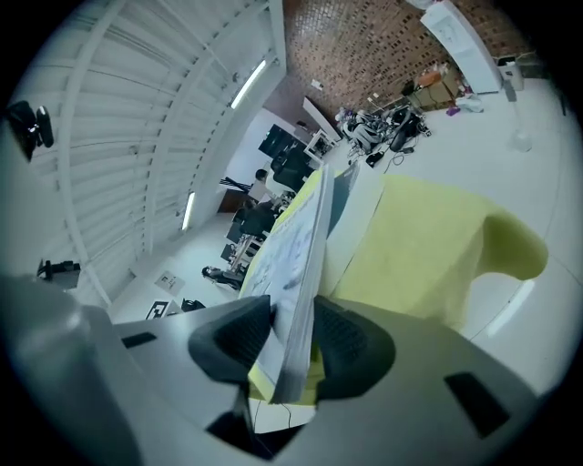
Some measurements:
Question: Can you tell how far the point at x=282, y=180 is from the camera (feet)?
Answer: 6.2 ft

Question: Compute the depth of the point at x=267, y=215 in camera coordinates. Measure in feet.
Answer: 7.8 ft

Question: Give me the range from the camera to the point at x=393, y=235. Measure in feet.
Answer: 0.3 ft

